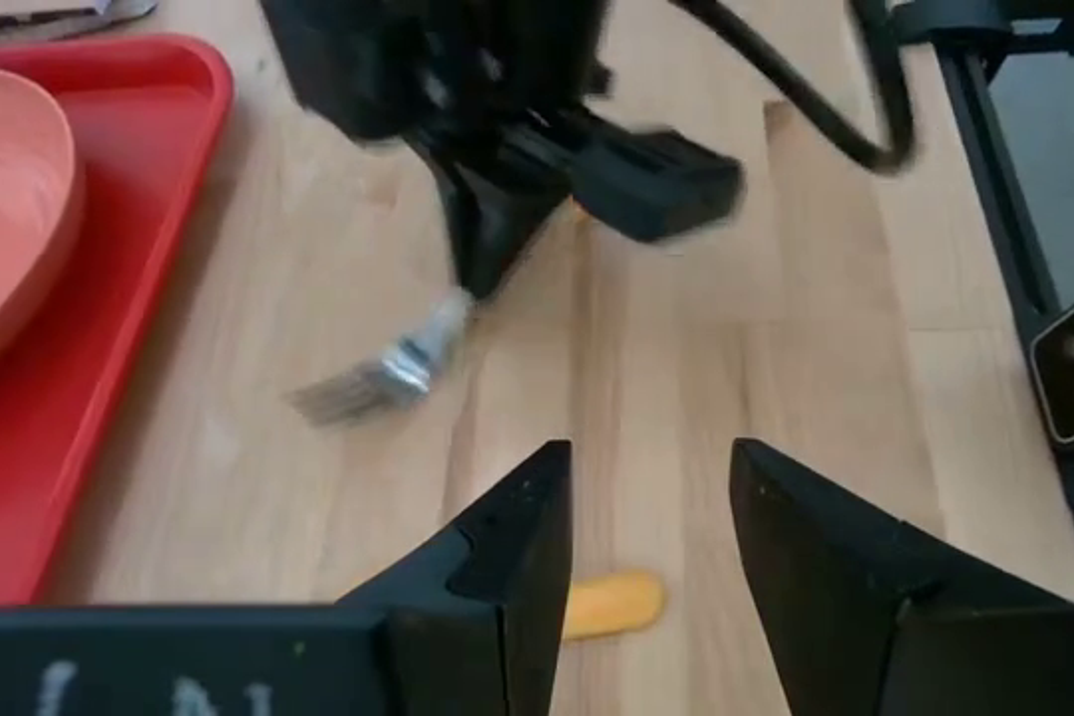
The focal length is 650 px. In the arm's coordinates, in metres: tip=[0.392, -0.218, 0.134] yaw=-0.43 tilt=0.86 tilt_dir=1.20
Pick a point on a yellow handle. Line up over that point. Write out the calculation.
Yellow handle: at (617, 599)
Where the gripper would land: (648, 605)
Offset right in the picture ≈ -0.011 m
Offset up in the picture ≈ 0.002 m
Picture right, in the arm's axes = (cos(yaw), sin(yaw)) = (cos(-0.43), sin(-0.43)) = (0.909, -0.417)
Picture up, in the arm's axes = (-sin(yaw), cos(yaw)) = (0.417, 0.909)
Move = offset right · picture right + offset up · picture up = -0.011 · (0.909, -0.417) + 0.002 · (0.417, 0.909) = (-0.009, 0.006) m
Target = tip + move = (0.392, -0.218) + (-0.009, 0.006) = (0.383, -0.212) m
Distance to move = √((-0.009)² + 0.006²) = 0.011 m
Lined up before the move (within 0.02 m)? 0.011 < 0.02, so yes
